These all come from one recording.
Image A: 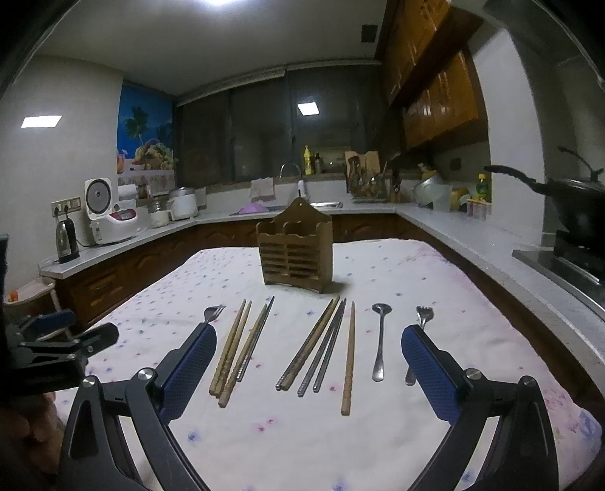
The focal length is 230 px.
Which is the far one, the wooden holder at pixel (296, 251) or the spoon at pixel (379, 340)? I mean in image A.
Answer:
The wooden holder is the farther one.
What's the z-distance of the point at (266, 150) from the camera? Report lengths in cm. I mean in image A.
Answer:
Its depth is about 206.4 centimeters.
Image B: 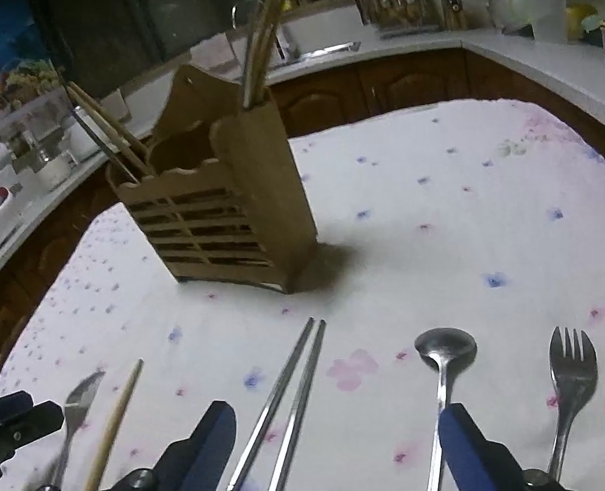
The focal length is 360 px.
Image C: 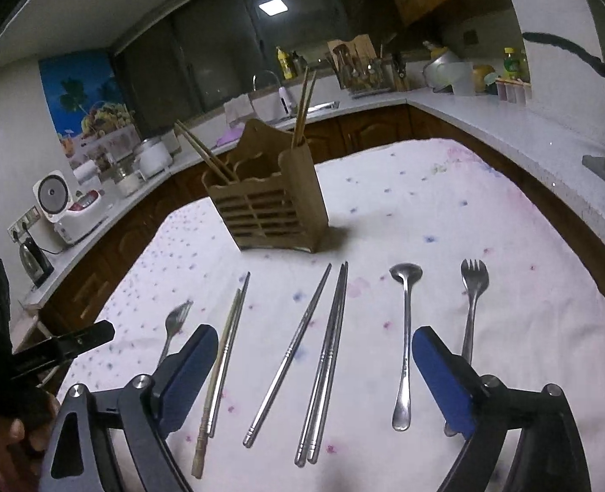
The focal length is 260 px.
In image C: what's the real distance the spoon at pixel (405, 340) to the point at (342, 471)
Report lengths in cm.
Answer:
~12.0 centimeters
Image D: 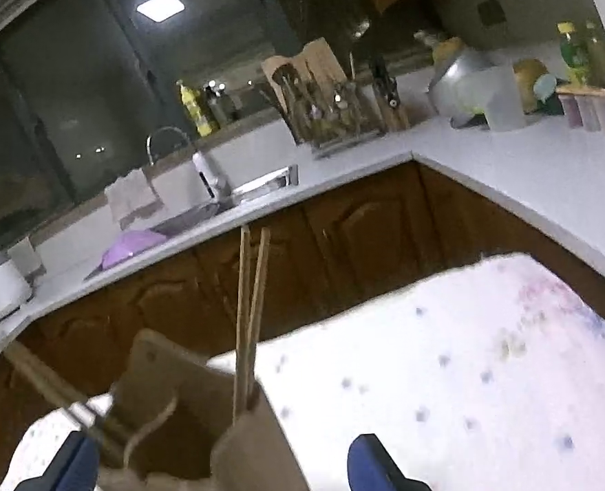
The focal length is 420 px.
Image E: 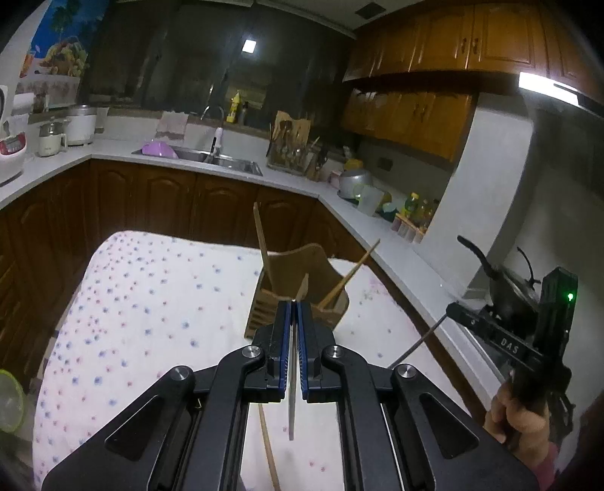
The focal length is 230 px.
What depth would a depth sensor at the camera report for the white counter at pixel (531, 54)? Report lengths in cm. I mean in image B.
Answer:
Its depth is about 58.8 centimeters.
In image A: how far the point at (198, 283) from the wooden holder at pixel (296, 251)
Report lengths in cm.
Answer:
Around 26.9 centimeters.
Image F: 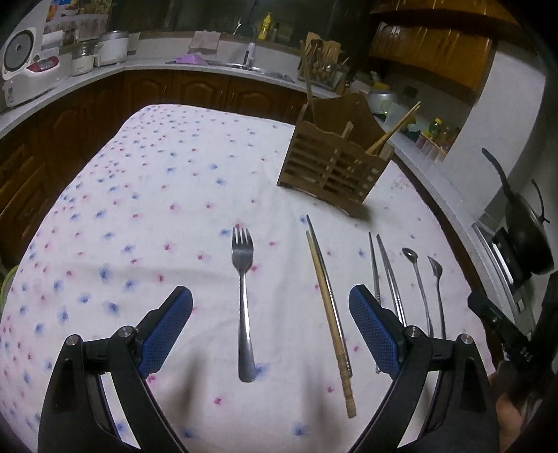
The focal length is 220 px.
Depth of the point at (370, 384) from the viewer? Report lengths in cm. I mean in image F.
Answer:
Its depth is about 16.2 centimeters.
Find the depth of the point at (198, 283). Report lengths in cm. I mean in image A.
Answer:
Maybe 53.0 centimeters.
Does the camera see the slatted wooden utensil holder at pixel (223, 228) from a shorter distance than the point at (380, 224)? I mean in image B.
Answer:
yes
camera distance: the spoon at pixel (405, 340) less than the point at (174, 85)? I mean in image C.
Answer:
yes
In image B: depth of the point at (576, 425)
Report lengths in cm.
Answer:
It's 11.9 centimeters away.
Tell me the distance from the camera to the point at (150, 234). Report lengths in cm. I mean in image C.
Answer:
Approximately 125.6 centimeters.
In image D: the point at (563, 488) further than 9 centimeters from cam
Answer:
yes
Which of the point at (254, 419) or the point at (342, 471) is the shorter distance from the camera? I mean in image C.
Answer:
Should be the point at (342, 471).
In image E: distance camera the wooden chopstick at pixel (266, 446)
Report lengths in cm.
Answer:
Maybe 22.7 centimeters.
